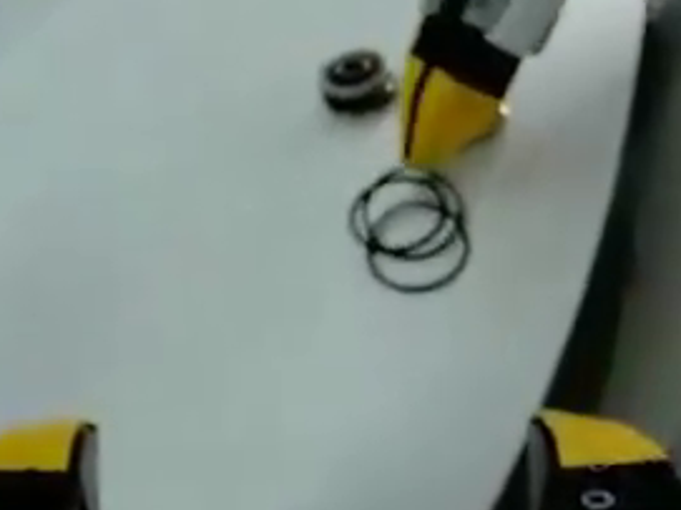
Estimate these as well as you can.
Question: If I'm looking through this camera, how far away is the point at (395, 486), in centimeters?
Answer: 17.5 cm

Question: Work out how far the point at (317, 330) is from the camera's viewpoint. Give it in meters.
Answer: 0.218 m

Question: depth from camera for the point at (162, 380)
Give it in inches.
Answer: 8.6 in

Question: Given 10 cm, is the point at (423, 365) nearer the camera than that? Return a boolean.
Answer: false

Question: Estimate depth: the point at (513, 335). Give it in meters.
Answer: 0.196 m

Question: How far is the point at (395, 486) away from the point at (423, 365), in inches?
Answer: 1.9 in

